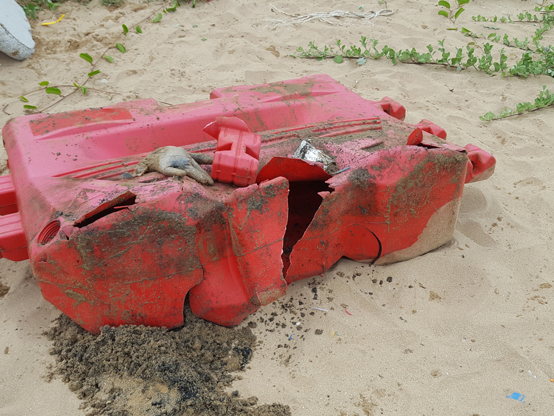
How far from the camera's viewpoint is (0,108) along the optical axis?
145 inches

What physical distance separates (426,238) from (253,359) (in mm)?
1046

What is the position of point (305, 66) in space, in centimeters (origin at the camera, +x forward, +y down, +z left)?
(423, -125, -26)

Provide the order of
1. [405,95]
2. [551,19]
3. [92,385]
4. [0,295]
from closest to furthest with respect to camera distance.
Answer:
[92,385] → [0,295] → [405,95] → [551,19]

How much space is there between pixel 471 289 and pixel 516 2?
13.6 feet

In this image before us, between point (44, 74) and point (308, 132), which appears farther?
point (44, 74)

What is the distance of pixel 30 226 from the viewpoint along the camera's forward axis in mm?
1853

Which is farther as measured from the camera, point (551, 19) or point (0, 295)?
point (551, 19)

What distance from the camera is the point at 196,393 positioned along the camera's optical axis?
1783mm

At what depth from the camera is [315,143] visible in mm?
2293

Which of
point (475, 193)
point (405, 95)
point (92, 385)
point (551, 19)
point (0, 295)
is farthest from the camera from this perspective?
point (551, 19)

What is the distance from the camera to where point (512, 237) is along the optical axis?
2.62 m

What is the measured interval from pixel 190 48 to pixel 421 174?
296cm

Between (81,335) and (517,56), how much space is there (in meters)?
4.17

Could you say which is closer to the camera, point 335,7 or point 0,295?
point 0,295

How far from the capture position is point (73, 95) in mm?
3829

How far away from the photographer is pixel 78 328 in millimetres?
2039

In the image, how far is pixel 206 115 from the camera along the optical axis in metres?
2.53

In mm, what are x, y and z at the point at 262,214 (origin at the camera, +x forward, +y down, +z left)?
(1879, 25, 55)

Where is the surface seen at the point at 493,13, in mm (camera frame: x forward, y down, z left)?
(4927, -2026, -2250)

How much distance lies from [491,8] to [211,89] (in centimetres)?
321

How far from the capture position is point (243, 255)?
6.29ft

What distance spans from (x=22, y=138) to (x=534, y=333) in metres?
2.53
